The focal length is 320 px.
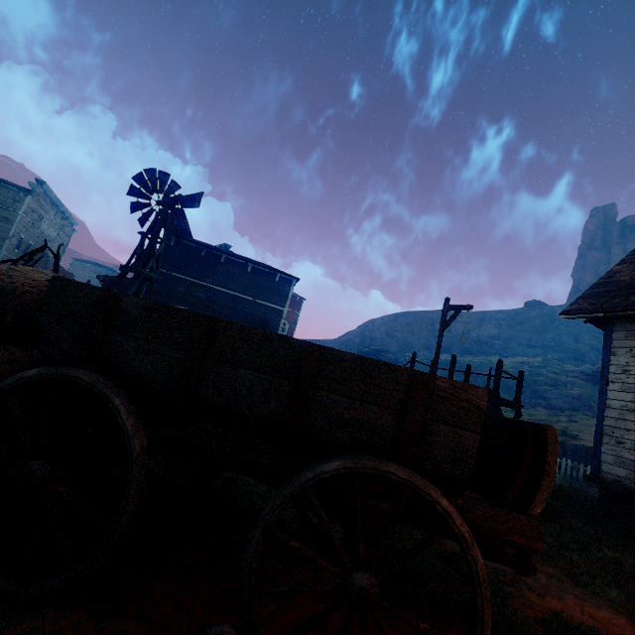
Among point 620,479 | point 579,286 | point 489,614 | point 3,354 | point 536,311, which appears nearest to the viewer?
point 489,614

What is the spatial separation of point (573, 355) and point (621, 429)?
59.9 meters

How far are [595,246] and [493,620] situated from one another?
332 ft

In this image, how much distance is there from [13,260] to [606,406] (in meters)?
12.5

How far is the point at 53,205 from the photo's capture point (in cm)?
3497

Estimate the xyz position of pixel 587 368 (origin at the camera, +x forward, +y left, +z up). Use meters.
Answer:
(48.66, -41.43, -7.83)

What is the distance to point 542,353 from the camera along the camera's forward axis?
5753 cm

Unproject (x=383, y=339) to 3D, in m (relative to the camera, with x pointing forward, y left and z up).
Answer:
(72.62, -15.09, -5.11)

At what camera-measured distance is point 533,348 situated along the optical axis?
60.5m

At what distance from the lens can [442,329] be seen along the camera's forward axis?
37.4 feet

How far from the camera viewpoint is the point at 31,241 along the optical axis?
3325 centimetres

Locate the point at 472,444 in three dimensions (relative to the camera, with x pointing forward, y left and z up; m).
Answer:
(1.69, -0.83, -0.68)

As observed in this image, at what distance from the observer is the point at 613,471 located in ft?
23.8

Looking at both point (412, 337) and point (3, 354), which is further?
point (412, 337)

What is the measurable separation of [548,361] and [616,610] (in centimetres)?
6040

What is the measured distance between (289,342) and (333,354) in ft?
0.88

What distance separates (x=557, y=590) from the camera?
335cm

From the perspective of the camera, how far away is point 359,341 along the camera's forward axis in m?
72.9

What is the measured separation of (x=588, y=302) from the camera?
28.7ft

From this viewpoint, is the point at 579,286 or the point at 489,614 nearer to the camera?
the point at 489,614

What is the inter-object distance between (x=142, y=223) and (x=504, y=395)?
146ft

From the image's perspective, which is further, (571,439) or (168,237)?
(571,439)

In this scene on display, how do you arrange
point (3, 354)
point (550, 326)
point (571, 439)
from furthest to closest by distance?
point (550, 326) → point (571, 439) → point (3, 354)
